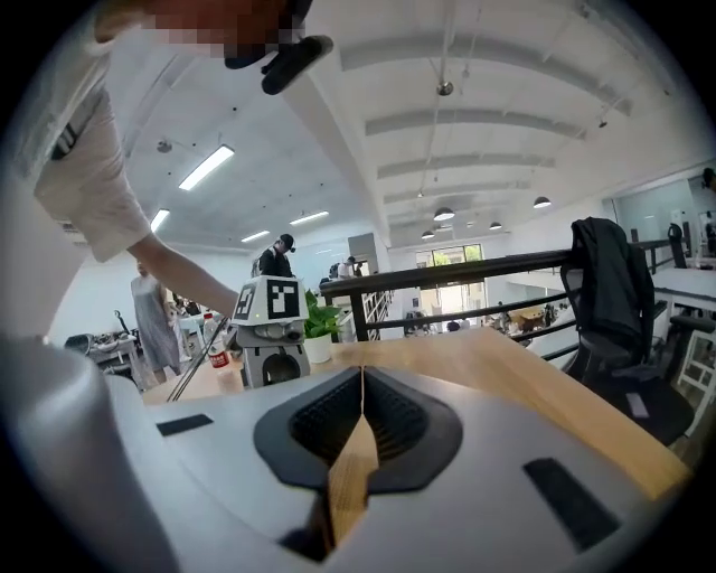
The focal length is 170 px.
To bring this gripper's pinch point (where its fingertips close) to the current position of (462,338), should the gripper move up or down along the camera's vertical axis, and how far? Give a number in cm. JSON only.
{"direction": "down", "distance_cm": 14.6}

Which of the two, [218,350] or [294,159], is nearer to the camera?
[218,350]

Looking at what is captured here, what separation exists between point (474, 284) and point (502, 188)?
4833 millimetres

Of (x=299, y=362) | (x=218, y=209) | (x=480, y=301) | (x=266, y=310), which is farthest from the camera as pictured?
(x=480, y=301)

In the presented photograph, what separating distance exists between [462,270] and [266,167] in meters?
4.413

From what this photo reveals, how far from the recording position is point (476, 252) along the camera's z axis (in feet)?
23.866

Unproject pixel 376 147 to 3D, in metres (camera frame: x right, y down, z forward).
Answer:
(0.332, -3.042, 3.151)

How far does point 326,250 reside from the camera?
20.592 ft

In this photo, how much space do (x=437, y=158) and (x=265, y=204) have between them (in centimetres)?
529.6

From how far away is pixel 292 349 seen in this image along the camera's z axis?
0.239 m

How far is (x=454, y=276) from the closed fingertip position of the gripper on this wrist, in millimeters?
770

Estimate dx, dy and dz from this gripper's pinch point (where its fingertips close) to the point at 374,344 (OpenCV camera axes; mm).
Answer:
(58, 186, 546)

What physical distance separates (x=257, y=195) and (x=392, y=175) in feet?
12.638

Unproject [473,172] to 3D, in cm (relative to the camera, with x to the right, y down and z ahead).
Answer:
(344.6, -342.2, 408.6)

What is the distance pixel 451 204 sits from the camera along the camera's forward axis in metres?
6.097

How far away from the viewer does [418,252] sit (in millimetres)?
7910

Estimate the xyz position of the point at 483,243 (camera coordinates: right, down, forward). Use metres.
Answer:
(5.847, -1.955, 6.965)

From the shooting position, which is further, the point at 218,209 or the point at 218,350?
the point at 218,209

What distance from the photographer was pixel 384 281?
0.789m

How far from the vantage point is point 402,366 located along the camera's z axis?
45.7 centimetres

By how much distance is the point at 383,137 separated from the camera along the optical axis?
9.317 feet

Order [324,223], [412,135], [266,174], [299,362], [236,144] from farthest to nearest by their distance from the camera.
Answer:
[324,223]
[266,174]
[412,135]
[236,144]
[299,362]

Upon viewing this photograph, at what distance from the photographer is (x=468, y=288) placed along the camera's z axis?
7.799 metres

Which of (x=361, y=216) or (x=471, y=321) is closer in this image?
(x=361, y=216)

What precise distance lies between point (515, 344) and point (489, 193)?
294.18 inches

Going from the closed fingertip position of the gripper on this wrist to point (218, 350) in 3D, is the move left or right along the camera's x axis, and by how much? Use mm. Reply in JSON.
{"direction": "left", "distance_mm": 493}

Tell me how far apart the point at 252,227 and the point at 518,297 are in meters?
12.811
